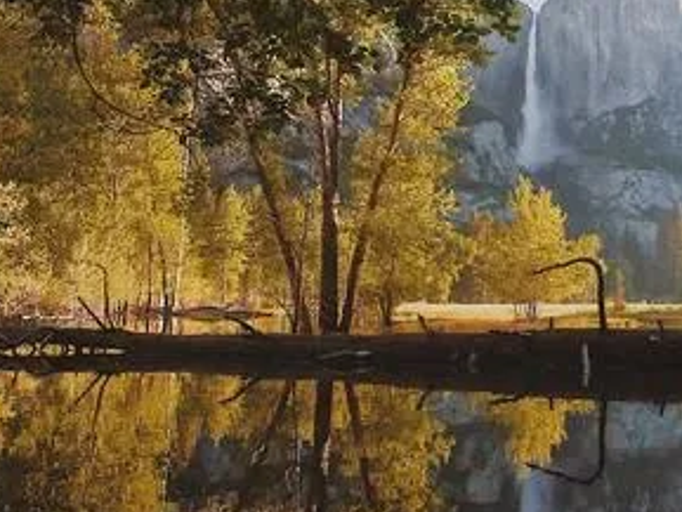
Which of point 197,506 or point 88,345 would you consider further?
point 88,345

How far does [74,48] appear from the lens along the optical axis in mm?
4485

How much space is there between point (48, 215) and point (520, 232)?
2879 centimetres

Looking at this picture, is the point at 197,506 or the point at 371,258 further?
the point at 371,258

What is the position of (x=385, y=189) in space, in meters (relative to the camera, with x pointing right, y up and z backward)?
(1.31, 1.72, -20.23)

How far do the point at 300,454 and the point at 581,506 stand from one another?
2.41 m

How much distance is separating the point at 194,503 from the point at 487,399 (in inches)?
276

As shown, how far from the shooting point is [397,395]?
38.9ft

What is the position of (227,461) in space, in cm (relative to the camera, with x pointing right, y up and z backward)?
(-75, -156, -677)

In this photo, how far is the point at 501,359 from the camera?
15.7 meters

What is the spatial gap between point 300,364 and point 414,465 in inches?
417

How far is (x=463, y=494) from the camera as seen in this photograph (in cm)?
558

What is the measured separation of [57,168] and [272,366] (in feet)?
20.1

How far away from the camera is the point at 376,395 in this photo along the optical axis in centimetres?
1172

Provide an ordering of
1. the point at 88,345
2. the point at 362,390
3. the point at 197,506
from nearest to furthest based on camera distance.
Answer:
the point at 197,506
the point at 362,390
the point at 88,345

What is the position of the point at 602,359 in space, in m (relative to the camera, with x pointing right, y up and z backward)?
(4.98, -1.97, -14.31)

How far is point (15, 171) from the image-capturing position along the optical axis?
1868cm

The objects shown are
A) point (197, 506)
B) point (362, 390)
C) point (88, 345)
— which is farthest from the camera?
point (88, 345)

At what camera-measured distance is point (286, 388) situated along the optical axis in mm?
12951

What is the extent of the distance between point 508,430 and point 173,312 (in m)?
20.3

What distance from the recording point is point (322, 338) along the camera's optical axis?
16518 mm

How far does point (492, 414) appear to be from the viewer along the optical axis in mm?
9920
